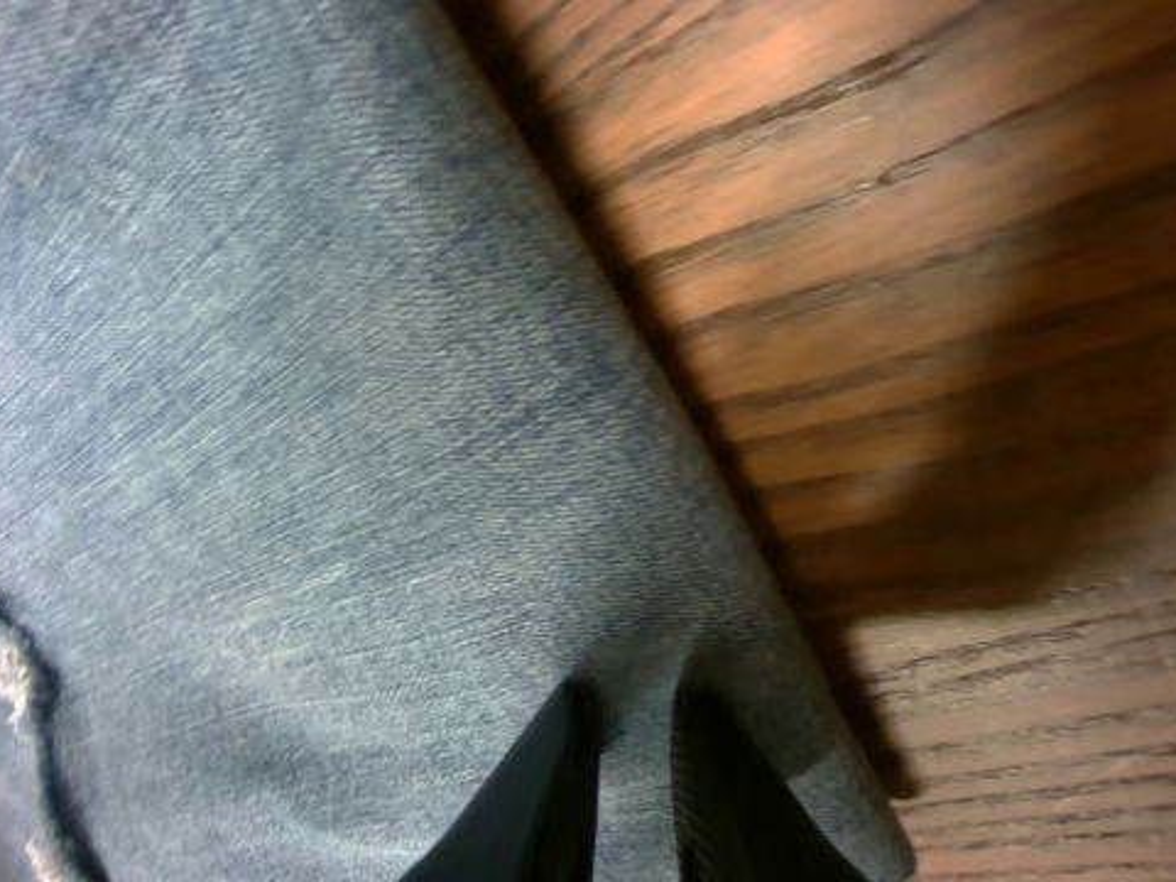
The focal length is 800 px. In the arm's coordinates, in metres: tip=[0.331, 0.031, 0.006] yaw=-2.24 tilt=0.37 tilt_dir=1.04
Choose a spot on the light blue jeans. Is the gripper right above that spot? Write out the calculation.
Light blue jeans: pixel (287, 491)
Going straight down, the gripper lands at: (633, 723)
Offset right in the image ≈ -0.049 m
Offset up in the image ≈ 0.021 m
Image right, in the arm's axes = (cos(yaw), sin(yaw)) = (cos(-2.24), sin(-2.24)) = (-0.620, -0.784)
Image up, in the arm's axes = (-sin(yaw), cos(yaw)) = (0.784, -0.620)
Move = offset right × image right + offset up × image up = -0.049 × (-0.620, -0.784) + 0.021 × (0.784, -0.620) = (0.047, 0.025) m
New position = tip + move = (0.331, 0.031) + (0.047, 0.025) = (0.378, 0.056) m
Distance to move = √(0.047² + 0.025²) = 0.053 m
Lined up (within 0.02 m)? 0.053 ≥ 0.02, so no
